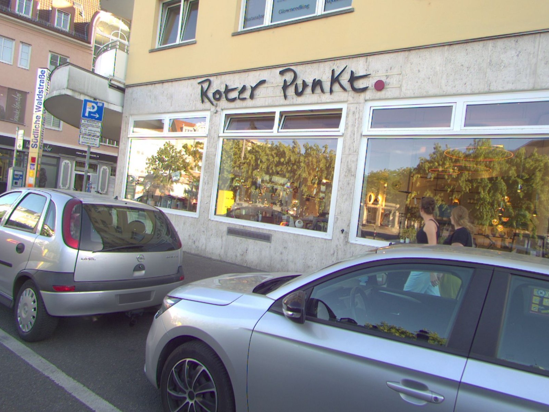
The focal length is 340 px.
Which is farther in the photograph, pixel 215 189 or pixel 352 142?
pixel 215 189

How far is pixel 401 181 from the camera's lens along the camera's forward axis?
11116mm

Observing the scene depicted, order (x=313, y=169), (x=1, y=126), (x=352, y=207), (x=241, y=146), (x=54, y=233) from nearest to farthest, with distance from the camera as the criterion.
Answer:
(x=54, y=233) → (x=352, y=207) → (x=313, y=169) → (x=241, y=146) → (x=1, y=126)

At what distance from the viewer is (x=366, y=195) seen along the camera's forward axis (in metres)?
6.79

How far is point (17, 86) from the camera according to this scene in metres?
23.1

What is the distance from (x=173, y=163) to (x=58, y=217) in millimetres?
8616

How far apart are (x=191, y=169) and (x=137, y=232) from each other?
1242cm

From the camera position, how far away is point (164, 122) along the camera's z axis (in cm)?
941

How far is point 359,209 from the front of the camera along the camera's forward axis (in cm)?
632

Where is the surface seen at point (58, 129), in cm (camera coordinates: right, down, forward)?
(-1508, -511, 2458)

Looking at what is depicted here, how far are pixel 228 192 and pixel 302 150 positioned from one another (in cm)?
667

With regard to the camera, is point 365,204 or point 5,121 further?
point 5,121

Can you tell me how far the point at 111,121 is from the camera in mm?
11879

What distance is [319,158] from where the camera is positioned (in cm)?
1275

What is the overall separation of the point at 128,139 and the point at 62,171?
17.9m

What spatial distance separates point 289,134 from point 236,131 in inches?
59.2

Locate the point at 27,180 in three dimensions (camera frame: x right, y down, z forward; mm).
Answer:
(-11304, -1101, 16102)

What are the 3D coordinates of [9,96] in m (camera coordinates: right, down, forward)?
(-17.13, -6.79, 22.89)

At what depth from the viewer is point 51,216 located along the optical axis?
11.6ft

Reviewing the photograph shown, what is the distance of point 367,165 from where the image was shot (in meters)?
6.52

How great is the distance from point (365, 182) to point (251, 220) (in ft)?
9.09

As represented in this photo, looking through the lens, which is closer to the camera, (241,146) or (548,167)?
(548,167)

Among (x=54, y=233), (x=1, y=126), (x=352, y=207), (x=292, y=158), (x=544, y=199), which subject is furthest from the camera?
(x=1, y=126)
